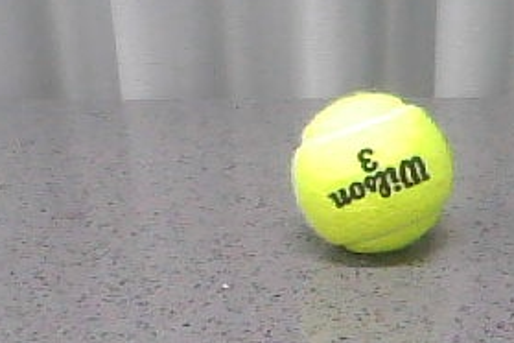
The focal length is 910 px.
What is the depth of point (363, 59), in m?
0.652
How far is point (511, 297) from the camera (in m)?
0.346
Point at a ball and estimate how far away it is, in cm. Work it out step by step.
Location: (374, 161)
Edge pixels: (292, 172), (452, 172)
Span in pixels = 452 - 292 = 160 px
True span ~ 6.5 cm
Depth = focal length * true span / span in pixels = 910 * 6.5 / 160 = 37.0 cm
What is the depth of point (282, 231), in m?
0.415
